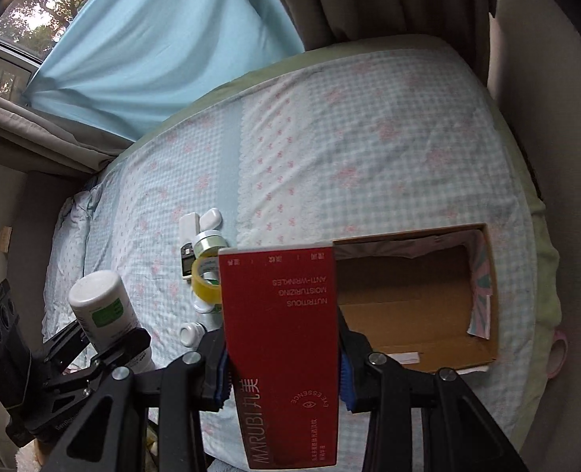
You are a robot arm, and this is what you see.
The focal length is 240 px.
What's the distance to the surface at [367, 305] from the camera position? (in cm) 35.2 cm
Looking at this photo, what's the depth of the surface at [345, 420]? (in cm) 31.2 cm
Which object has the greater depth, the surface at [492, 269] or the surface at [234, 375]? the surface at [492, 269]
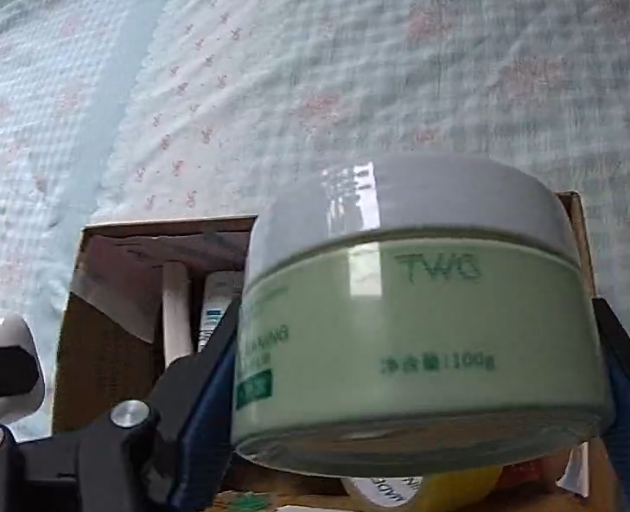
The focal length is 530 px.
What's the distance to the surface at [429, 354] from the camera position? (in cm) 6.8 cm
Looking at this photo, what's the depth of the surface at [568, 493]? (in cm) 23.7 cm
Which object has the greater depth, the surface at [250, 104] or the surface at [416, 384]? the surface at [250, 104]
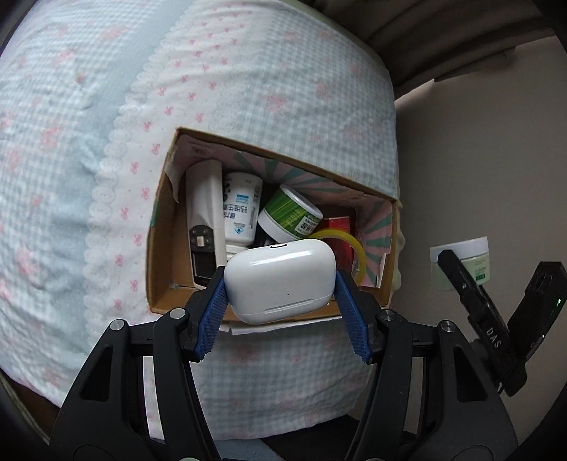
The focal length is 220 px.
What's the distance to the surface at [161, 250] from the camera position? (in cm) 19.8 cm
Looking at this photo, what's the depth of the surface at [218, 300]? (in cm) 9.5 cm
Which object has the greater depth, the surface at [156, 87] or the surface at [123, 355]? the surface at [156, 87]
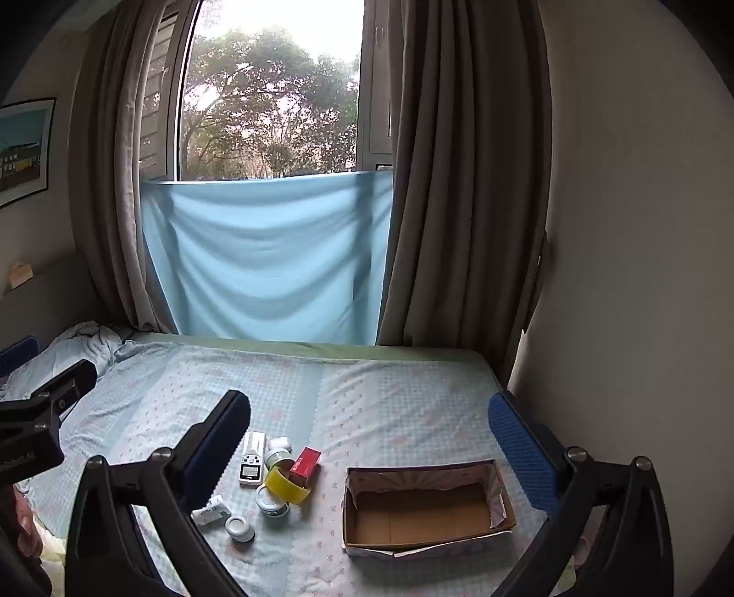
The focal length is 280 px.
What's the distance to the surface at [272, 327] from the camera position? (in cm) 125.1 cm
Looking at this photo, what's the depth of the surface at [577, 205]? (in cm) 61.3 cm
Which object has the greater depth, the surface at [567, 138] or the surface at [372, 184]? the surface at [372, 184]
